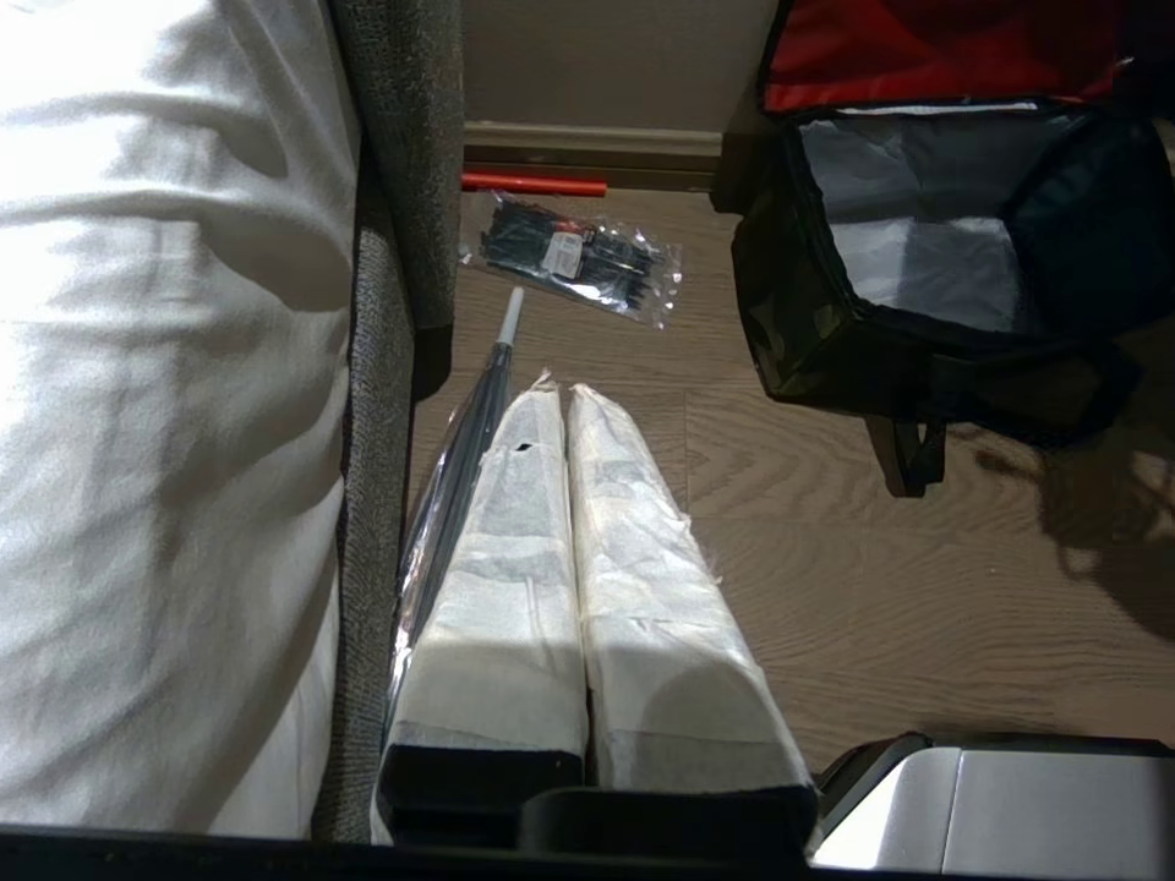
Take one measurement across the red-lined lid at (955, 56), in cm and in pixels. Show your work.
Actual size: about 27.8 cm
Edge pixels: (770, 56), (1118, 56)
Size in pixels = 1118 - 770 = 348 px
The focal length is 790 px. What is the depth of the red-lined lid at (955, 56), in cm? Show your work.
Depth = focal length * actual size / size in pixels = 790 * 27.8 / 348 = 63.1 cm
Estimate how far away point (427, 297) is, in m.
0.64
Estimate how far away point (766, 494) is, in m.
0.75
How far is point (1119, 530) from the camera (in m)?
0.73
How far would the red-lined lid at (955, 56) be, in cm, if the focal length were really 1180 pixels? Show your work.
Depth = focal length * actual size / size in pixels = 1180 * 27.8 / 348 = 94.3 cm
